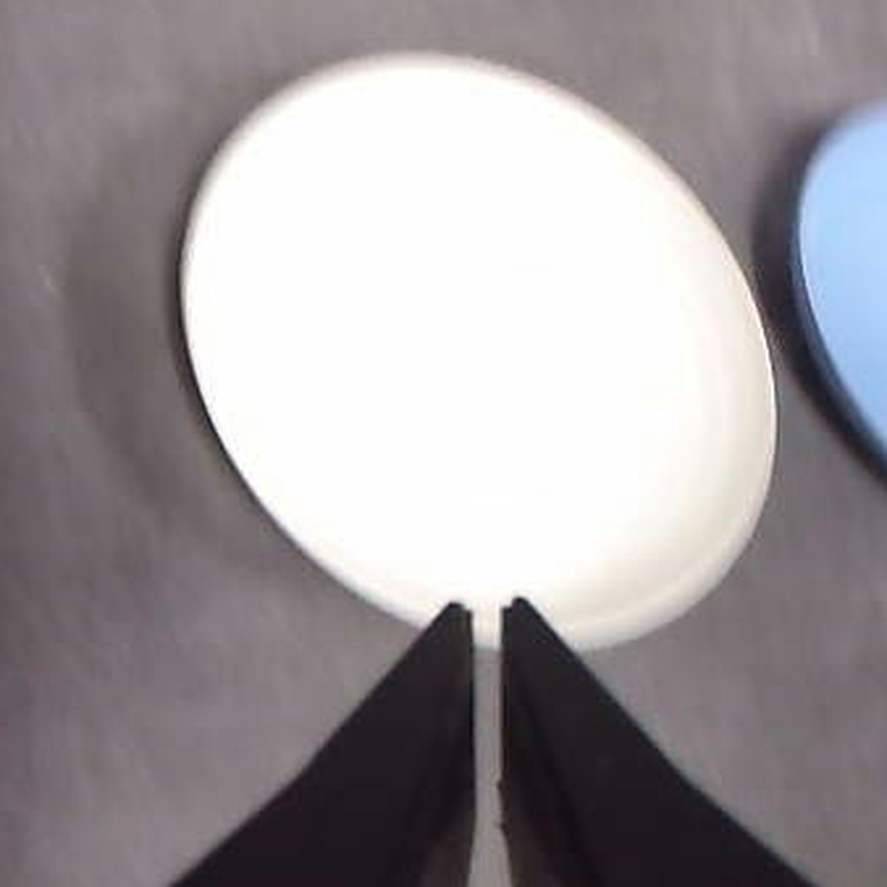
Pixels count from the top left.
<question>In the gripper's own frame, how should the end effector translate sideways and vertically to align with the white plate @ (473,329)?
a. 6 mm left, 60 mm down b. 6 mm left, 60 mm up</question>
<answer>a</answer>
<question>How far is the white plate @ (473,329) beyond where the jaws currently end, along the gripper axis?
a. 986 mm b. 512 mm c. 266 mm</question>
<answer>c</answer>
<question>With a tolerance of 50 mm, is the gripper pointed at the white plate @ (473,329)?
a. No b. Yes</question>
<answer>a</answer>
